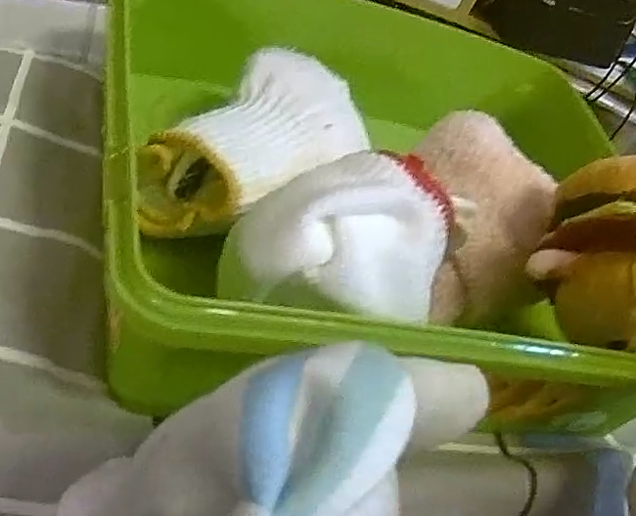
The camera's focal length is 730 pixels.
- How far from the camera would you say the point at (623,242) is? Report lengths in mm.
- Depth: 240 mm.
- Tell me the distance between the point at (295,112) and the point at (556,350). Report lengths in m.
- The distance is about 0.131 m.
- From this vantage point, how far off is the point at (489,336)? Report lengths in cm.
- Looks like 21.7 cm.
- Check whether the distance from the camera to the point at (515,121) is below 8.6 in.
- no
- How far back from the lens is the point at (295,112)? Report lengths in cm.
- 28.2 cm.
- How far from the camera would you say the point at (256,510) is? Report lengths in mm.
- Around 99 mm.
